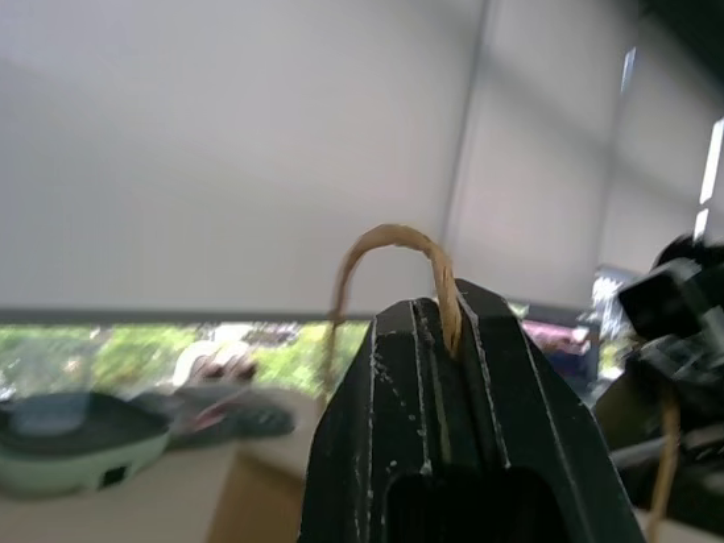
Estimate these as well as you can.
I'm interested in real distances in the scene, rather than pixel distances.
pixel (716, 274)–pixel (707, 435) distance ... 3.5 inches
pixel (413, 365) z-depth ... 2.7 inches
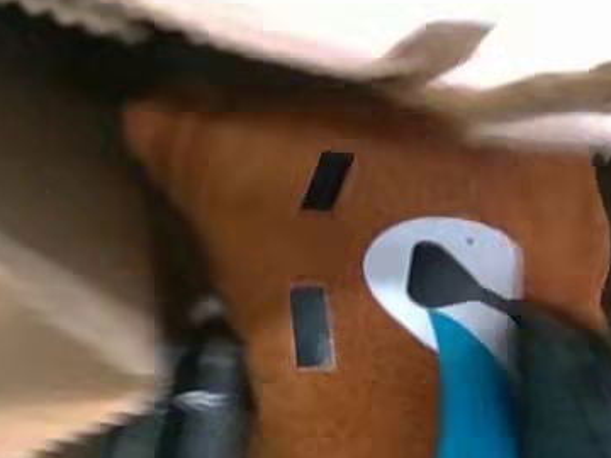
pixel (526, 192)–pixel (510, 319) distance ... 0.8 inches
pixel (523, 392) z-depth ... 3.4 inches
